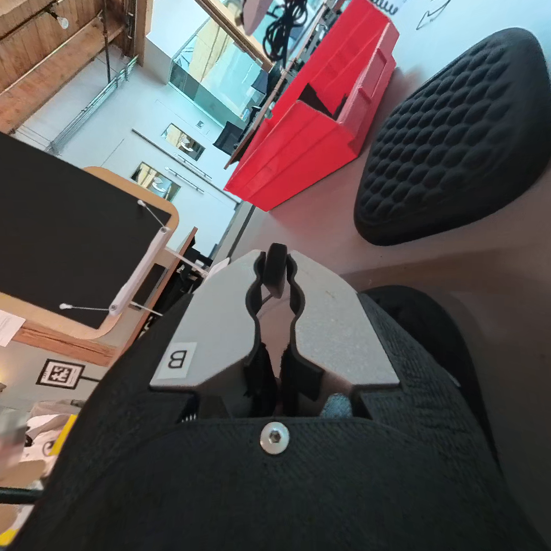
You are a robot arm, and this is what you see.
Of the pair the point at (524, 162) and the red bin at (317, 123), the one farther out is the red bin at (317, 123).
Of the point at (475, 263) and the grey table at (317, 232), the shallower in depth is the point at (475, 263).
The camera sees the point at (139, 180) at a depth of 4501 mm.
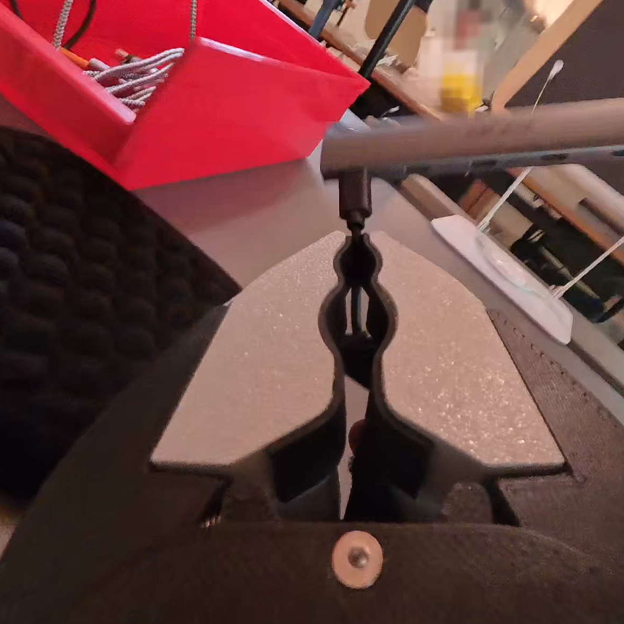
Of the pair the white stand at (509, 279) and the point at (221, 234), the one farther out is the white stand at (509, 279).
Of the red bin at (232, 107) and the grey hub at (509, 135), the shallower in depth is the grey hub.
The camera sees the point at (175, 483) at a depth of 68 mm.
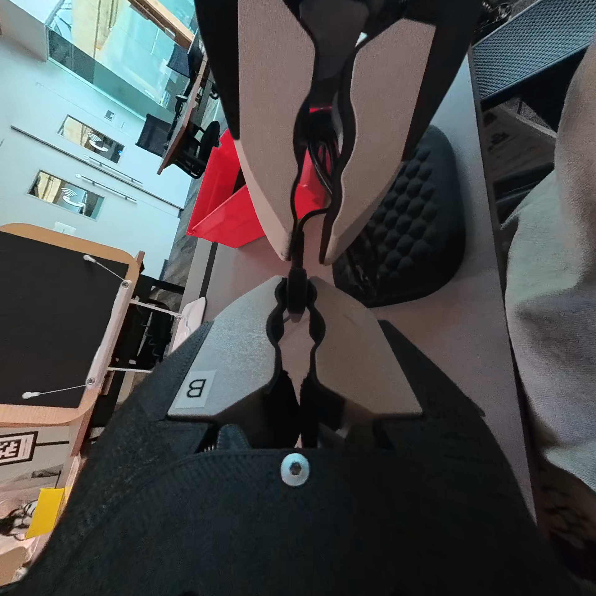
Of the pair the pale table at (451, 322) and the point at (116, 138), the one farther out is the point at (116, 138).
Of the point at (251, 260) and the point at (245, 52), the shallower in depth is the point at (245, 52).
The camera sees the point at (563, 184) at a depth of 129 mm.
